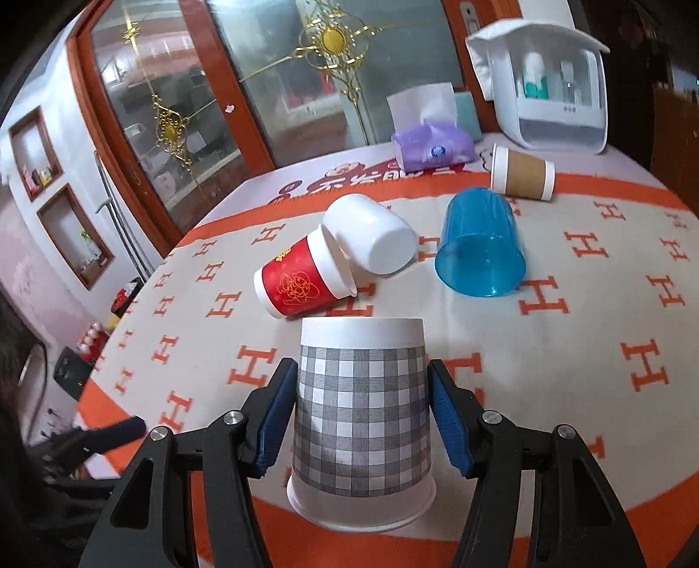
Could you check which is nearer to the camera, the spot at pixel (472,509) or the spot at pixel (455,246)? spot at pixel (472,509)
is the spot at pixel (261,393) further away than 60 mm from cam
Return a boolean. true
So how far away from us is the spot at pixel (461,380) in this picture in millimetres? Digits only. 173
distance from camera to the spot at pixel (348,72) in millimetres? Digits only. 533
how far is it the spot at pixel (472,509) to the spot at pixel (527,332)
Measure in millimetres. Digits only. 171
